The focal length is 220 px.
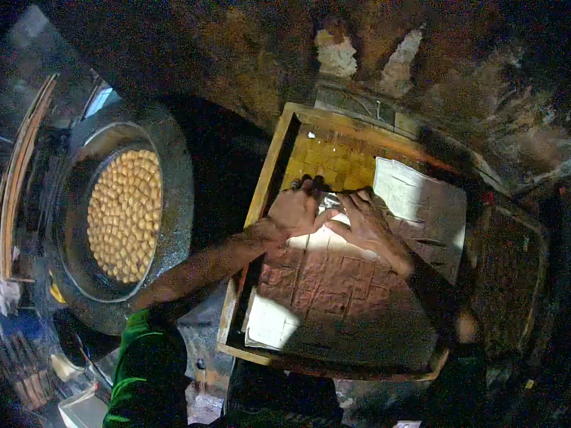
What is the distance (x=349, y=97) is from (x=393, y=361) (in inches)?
35.22

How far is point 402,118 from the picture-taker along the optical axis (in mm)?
717

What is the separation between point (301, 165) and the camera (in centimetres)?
50.2

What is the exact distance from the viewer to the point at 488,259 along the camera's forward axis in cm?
43.9

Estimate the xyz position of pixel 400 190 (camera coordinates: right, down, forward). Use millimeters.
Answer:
(279, -57, 479)

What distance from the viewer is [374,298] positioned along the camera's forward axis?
0.44 meters

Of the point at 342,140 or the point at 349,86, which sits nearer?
the point at 342,140

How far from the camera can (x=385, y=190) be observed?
1.559 feet

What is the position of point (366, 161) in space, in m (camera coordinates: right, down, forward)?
(0.197, -0.130, 0.503)

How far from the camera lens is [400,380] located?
16.39 inches

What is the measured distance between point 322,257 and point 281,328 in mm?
184

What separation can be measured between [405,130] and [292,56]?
0.54 meters

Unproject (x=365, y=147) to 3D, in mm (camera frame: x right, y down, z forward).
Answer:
(197, -166, 504)

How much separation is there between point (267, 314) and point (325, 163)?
36.7 cm

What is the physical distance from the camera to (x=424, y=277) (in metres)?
0.45

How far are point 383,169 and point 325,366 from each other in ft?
1.65

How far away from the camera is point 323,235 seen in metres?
0.47

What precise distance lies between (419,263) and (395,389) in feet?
1.26

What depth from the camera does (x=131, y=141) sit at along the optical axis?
0.96m
